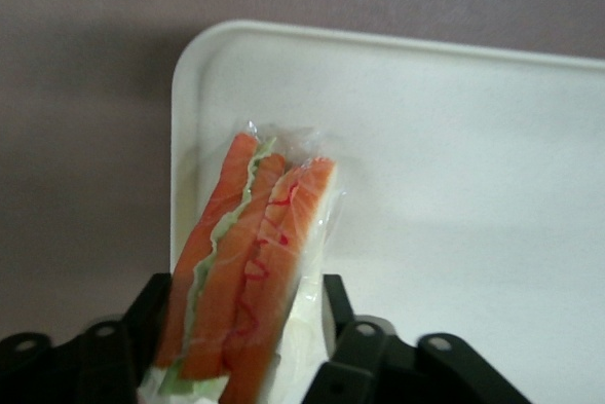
**What's the left-right separation from the fingertips to the sandwich near (251, 260)?**
0.2 cm right

